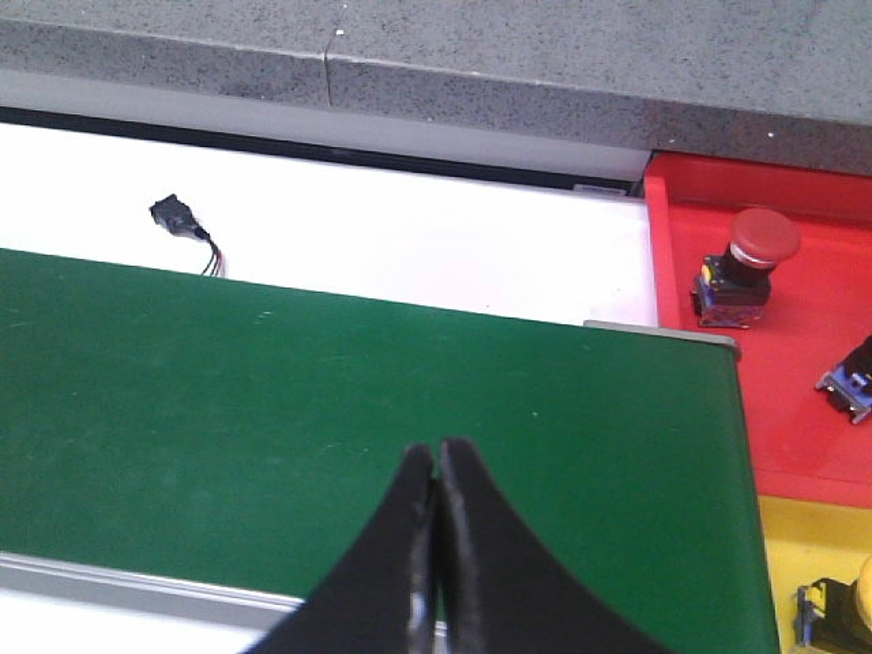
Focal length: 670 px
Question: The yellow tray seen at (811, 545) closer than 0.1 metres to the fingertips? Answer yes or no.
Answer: No.

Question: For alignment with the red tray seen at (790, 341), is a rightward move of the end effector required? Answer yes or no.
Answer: Yes.

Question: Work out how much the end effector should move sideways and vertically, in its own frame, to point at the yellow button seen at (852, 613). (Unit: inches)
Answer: Right: 6.7 inches, down: 5.6 inches.

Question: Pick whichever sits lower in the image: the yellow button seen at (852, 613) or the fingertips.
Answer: The yellow button seen at (852, 613).

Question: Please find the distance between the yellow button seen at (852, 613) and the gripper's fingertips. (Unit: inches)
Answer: 9.9 inches.

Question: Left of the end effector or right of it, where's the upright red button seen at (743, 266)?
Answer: Right.

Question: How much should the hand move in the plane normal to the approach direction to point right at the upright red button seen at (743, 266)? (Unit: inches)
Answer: Right: 6.7 inches, down: 1.4 inches.

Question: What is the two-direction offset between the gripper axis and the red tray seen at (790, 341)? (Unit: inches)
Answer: Right: 8.5 inches, down: 3.5 inches.

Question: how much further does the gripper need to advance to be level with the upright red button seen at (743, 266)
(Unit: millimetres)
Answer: 258 millimetres.

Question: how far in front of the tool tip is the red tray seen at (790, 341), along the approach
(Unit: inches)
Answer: 10.9 inches.

